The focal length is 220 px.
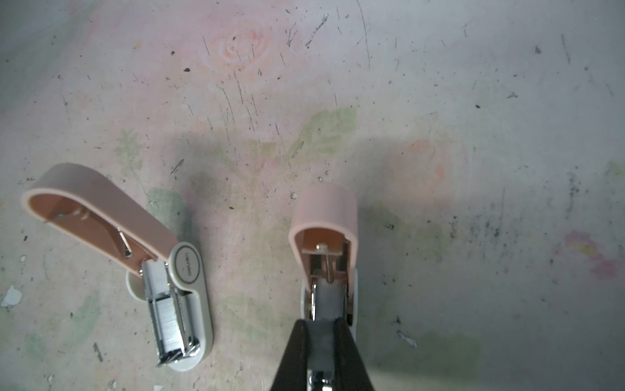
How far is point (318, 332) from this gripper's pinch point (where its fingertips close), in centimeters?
0.8

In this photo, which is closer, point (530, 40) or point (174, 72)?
point (530, 40)

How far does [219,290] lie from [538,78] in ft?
0.750

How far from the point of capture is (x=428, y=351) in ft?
0.387

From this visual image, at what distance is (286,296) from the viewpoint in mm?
131

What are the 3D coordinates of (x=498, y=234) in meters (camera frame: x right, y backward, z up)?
(0.100, -0.122, -0.015)

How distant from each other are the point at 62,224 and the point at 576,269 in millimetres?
247

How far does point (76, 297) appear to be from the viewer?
5.89 inches

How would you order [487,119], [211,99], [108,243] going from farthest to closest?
[211,99] → [487,119] → [108,243]

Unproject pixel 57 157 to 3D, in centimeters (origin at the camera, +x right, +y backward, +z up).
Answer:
(-19.9, -16.9, 3.4)

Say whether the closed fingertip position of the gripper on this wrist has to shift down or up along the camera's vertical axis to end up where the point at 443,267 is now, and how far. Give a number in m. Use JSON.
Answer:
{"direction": "up", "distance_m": 0.018}

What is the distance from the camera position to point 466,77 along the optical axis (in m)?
0.138

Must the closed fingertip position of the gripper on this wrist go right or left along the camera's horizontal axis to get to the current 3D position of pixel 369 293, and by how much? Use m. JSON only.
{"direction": "right", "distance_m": 0.031}

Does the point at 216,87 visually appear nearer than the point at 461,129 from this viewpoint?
No

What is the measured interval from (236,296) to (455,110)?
6.77 inches

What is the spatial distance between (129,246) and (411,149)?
166mm

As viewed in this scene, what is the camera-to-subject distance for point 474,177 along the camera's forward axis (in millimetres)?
129

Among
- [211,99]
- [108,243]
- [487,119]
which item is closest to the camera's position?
[108,243]

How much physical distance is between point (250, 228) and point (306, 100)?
0.088 meters

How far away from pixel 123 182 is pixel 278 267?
12.9cm

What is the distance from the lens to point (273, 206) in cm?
14.1

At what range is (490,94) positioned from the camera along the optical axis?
13.5 centimetres

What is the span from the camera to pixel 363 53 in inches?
5.88

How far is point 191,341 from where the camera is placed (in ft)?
0.405

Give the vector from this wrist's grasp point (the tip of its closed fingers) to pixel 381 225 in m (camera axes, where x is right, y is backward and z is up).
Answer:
(0.039, -0.036, 0.039)

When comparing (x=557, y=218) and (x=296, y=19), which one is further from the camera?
(x=296, y=19)

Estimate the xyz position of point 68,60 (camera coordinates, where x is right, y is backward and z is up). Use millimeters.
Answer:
(-205, -182, 111)
